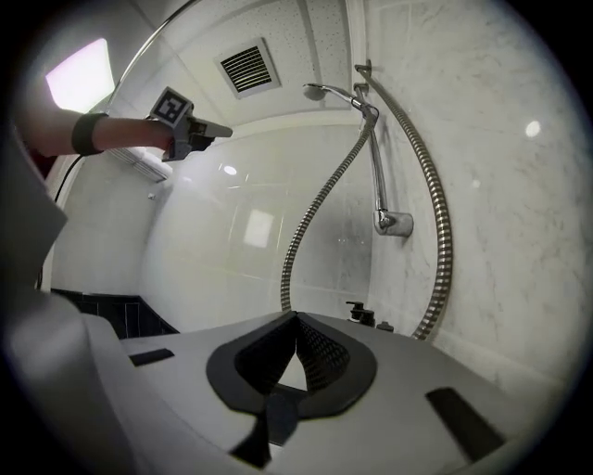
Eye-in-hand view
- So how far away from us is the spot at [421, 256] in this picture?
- 167 mm
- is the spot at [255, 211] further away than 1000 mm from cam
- no
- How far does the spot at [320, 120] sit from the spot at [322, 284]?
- 814 mm
